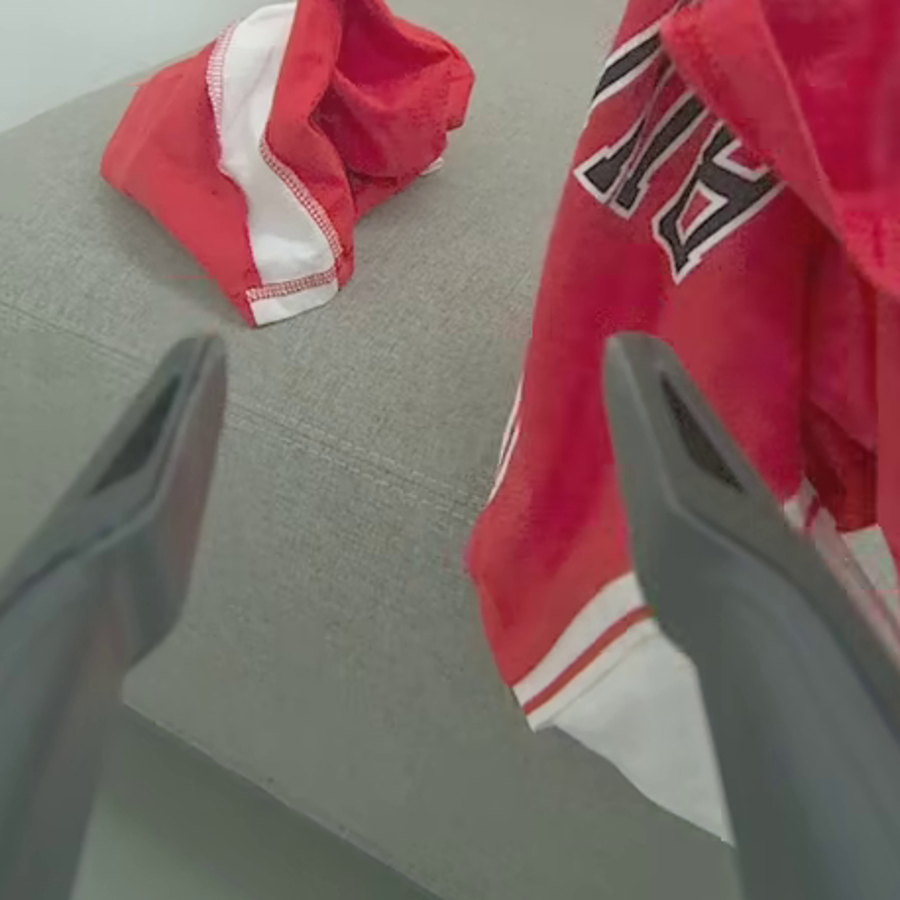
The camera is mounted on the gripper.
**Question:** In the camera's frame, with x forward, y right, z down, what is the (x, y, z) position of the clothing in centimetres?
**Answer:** (39.3, -5.5, -8.2)

